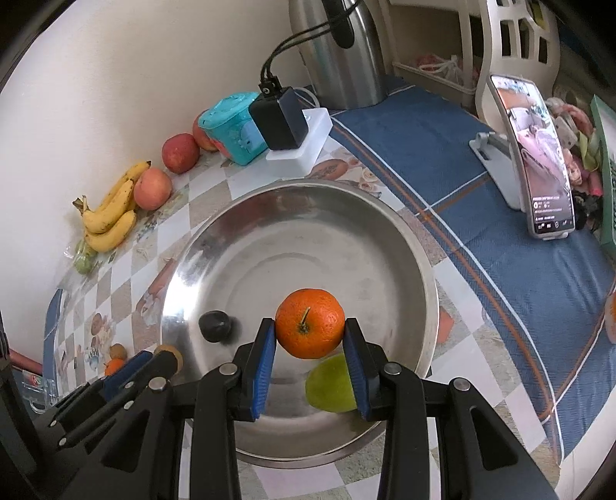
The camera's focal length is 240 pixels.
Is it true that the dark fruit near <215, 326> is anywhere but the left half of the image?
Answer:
no
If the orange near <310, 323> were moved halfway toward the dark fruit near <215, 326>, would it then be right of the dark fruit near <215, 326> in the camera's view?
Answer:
yes
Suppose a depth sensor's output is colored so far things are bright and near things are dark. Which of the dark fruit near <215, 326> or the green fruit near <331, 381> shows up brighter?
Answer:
the dark fruit
